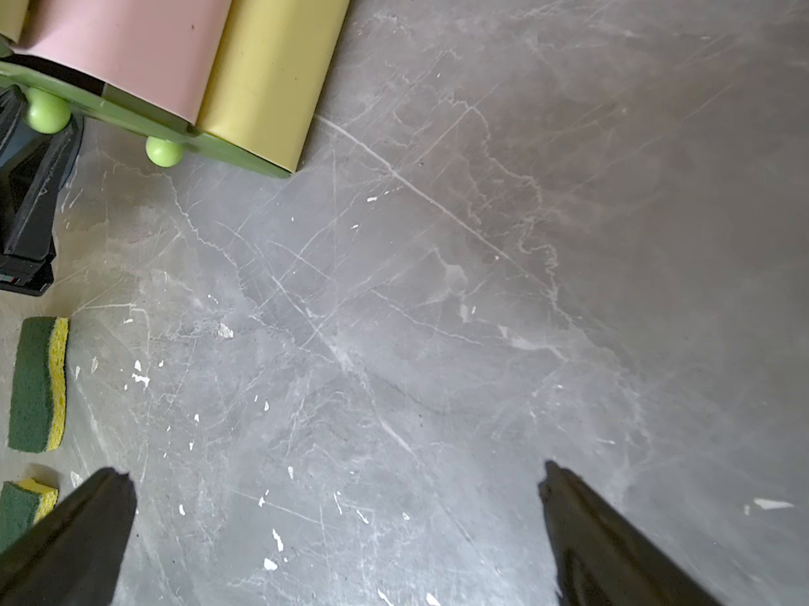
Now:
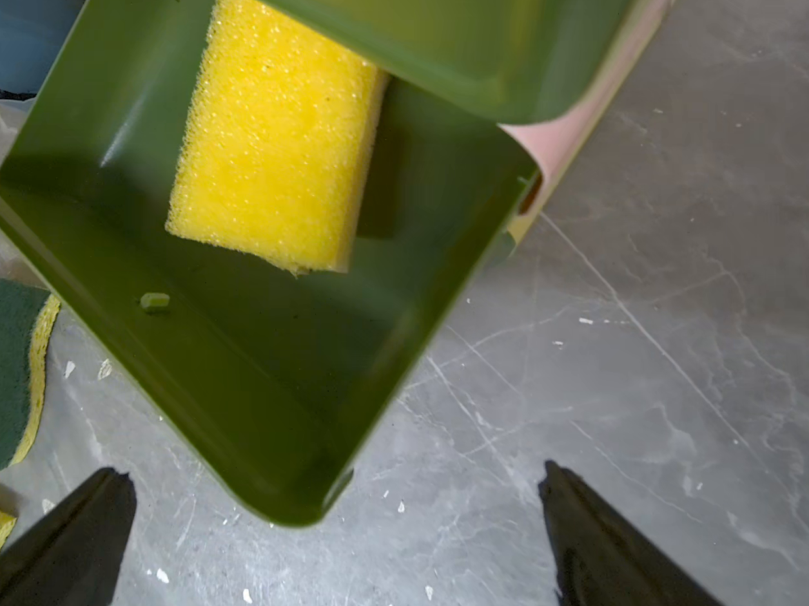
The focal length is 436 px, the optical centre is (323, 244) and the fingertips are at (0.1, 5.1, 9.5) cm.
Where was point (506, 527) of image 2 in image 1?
[335, 398]
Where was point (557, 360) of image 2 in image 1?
[356, 241]
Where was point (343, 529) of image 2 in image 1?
[233, 437]
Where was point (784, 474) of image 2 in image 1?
[541, 272]
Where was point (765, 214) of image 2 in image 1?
[494, 41]
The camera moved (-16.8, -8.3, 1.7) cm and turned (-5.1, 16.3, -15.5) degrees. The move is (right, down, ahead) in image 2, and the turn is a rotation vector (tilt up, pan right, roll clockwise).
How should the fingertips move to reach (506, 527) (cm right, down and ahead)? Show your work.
Same point in image 1: (335, 398)
Lens distortion: small
Corrected for the turn = (335, 398) rotated by (5.1, -16.3, 15.5) degrees = (173, 342)
Disparity in x = 173 - 506 = -333 px
Pixels from centre = 173 - 323 = -150 px
Depth = (focal length * move right - pixels from centre * move ahead) / disparity = (436 * (-16.8) - (-150) * 1.7) / (-333) = (-7324.8 - (-255)) / (-333) = -7069.8 / (-333) = 21.2 cm
Right of the camera: about 8.9 cm
Down from the camera: about 12.9 cm
From the fingertips = (right, down, depth) - fingertips = (8.9, 12.9, 21.2) - (0.1, 5.1, 9.5) = (8.8, 7.8, 11.7) cm
If I closed now, would that point be between the fingertips? no
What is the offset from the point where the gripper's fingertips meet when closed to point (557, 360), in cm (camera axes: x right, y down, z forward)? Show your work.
Same point in image 1: (356, 241)
Lens distortion: small
Corrected for the turn = (356, 241) rotated by (5.1, -16.3, 15.5) degrees = (237, 194)
Disparity in x = 237 - 557 = -320 px
Pixels from centre = 237 - 323 = -86 px
Depth = (focal length * move right - pixels from centre * move ahead) / disparity = (436 * (-16.8) - (-86) * 1.7) / (-320) = (-7324.8 - (-146.2)) / (-320) = -7178.6 / (-320) = 22.4 cm
Right of the camera: about 12.0 cm
Down from the camera: about 5.6 cm
From the fingertips = (right, down, depth) - fingertips = (12.0, 5.6, 22.4) - (0.1, 5.1, 9.5) = (11.9, 0.5, 12.9) cm
If I closed now, would that point be between the fingertips? no
